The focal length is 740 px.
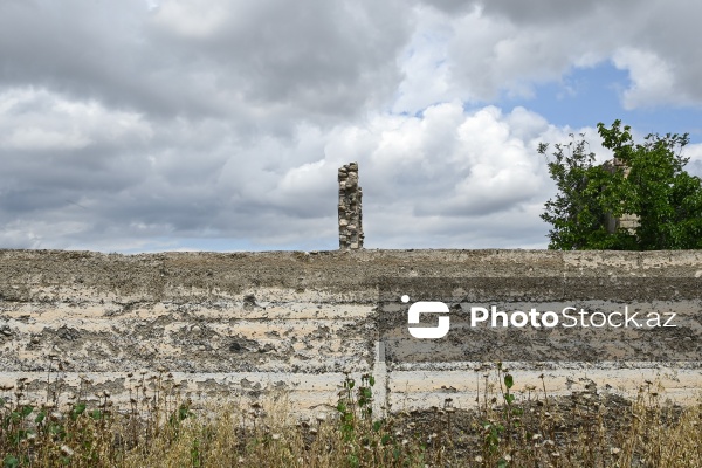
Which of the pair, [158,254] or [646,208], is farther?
[646,208]

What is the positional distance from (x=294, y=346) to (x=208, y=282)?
2.47 ft

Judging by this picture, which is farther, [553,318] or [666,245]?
[666,245]

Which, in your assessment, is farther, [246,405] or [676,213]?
[676,213]

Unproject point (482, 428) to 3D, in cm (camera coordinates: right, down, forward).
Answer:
(78, 116, 440)

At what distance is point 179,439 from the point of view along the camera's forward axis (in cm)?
418

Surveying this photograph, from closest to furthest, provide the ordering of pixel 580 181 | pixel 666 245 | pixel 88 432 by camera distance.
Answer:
pixel 88 432, pixel 666 245, pixel 580 181

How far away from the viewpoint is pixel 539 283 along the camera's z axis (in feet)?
17.1

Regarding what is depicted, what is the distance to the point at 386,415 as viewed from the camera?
4715mm

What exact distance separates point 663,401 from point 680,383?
19cm

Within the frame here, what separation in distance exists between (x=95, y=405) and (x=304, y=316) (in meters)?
1.46

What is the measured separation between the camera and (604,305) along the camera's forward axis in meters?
5.20

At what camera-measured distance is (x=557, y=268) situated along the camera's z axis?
17.7 feet

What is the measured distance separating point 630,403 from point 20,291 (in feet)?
13.7

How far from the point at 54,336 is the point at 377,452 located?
236 centimetres

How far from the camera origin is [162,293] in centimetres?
504

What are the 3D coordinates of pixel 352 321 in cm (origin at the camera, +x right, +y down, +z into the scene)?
(1, 59, 499)

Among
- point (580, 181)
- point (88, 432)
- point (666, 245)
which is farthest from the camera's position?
point (580, 181)

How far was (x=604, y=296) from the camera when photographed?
5238 mm

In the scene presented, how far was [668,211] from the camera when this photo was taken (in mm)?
18438

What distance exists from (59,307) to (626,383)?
152 inches

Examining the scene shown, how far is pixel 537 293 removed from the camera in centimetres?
520

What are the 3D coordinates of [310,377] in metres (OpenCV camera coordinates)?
(-0.26, 0.93, 4.81)
